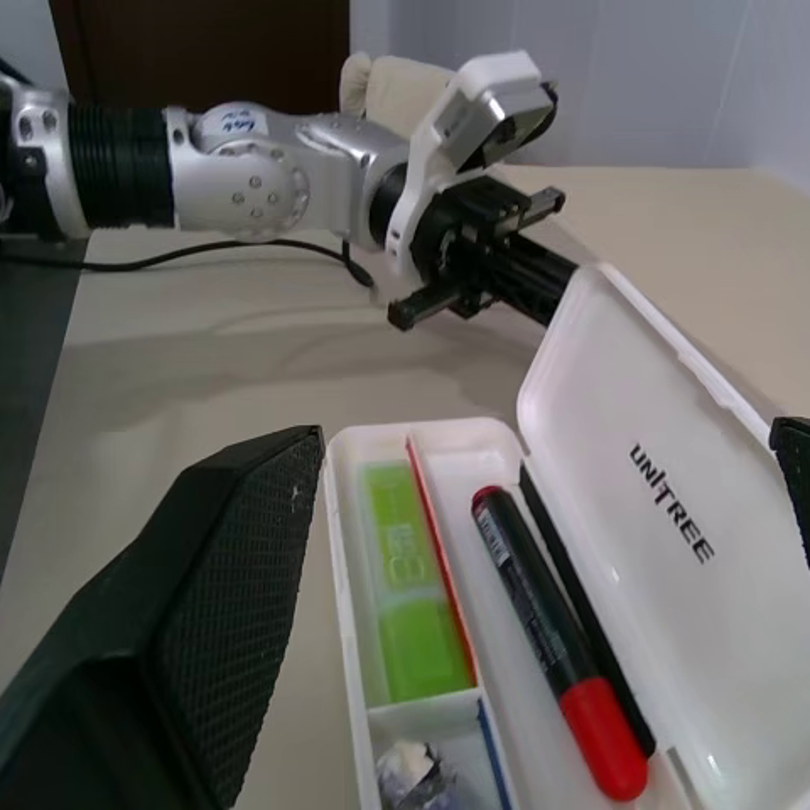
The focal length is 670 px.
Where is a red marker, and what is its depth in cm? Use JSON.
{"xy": [584, 696], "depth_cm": 21.6}
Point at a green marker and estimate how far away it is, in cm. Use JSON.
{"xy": [415, 625], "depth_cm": 23.2}
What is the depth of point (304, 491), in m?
0.10
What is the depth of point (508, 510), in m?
0.28
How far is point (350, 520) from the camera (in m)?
0.28
